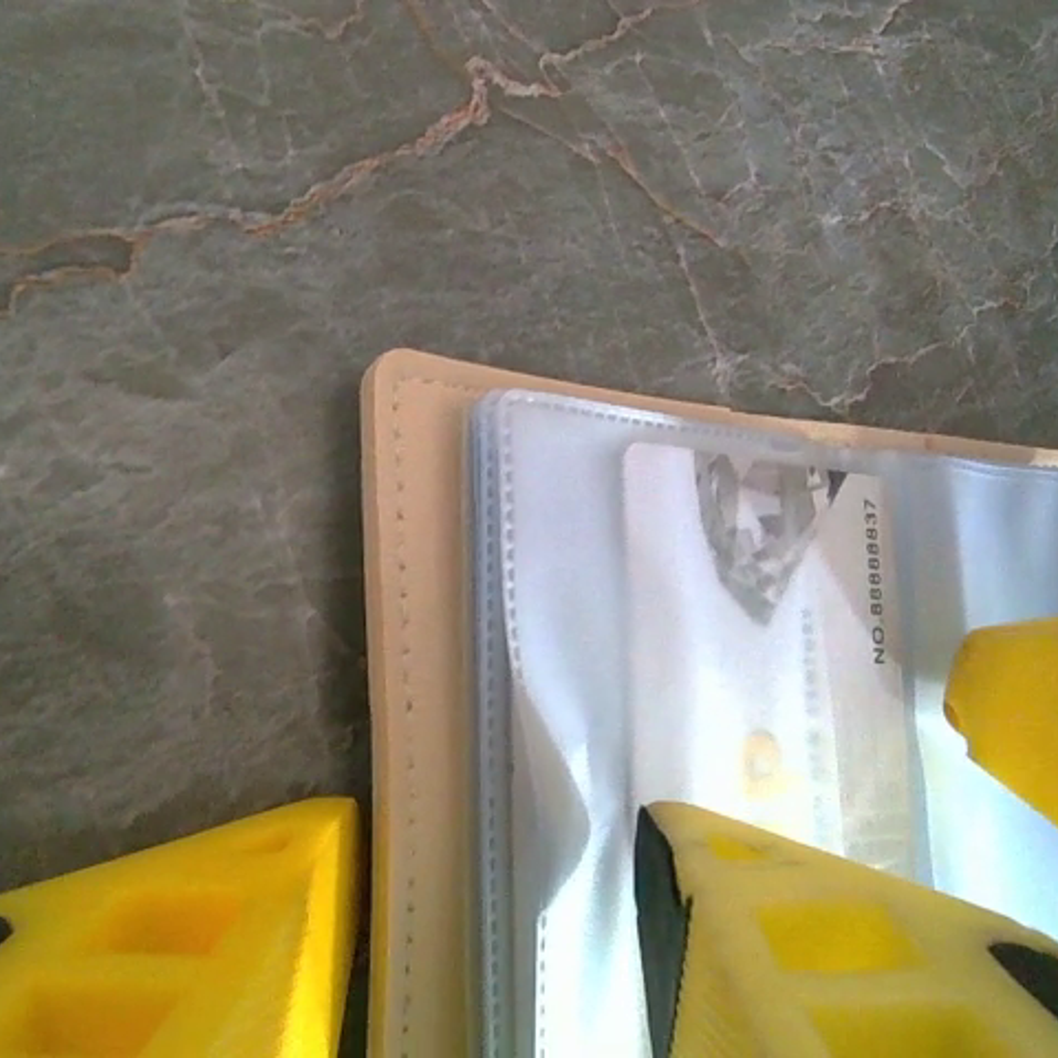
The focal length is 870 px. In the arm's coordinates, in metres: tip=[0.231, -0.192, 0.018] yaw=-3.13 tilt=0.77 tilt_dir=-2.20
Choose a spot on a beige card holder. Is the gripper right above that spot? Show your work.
Beige card holder: pixel (415, 397)
Going straight down, the gripper lands at: (482, 850)
Error right in the picture ≈ -0.007 m
Error up in the picture ≈ 0.051 m
Picture right, in the arm's axes = (cos(yaw), sin(yaw)) = (cos(-3.13), sin(-3.13)) = (-1.000, -0.012)
Picture up, in the arm's axes = (-sin(yaw), cos(yaw)) = (0.012, -1.000)
Move = error right × picture right + error up × picture up = -0.007 × (-1.000, -0.012) + 0.051 × (0.012, -1.000) = (0.008, -0.051) m
Target = tip + move = (0.231, -0.192) + (0.008, -0.051) = (0.239, -0.243) m
Length of the move = √(0.008² + (-0.051)²) = 0.052 m
Lined up (within 0.02 m)? 0.052 ≥ 0.02, so no
